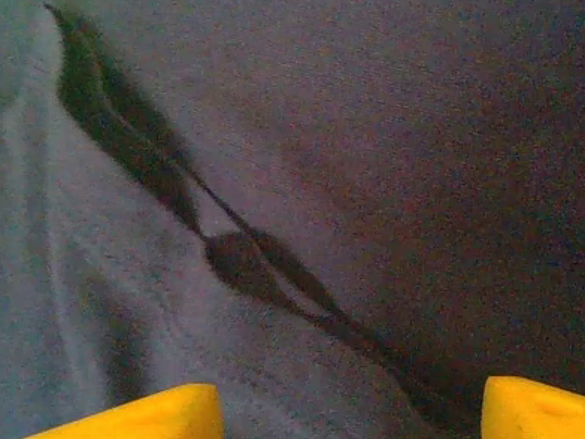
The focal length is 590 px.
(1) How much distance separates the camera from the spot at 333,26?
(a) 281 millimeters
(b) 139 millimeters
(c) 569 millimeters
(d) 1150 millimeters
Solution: (b)
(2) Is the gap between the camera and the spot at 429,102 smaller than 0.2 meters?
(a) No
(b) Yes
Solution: (b)
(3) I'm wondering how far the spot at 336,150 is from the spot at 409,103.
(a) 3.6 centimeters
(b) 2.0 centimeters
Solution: (b)
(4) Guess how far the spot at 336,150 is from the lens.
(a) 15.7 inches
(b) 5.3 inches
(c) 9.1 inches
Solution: (b)
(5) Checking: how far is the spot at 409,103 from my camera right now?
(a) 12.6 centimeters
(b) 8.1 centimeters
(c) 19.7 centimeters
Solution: (a)
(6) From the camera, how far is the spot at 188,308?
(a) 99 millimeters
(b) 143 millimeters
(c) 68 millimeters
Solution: (b)
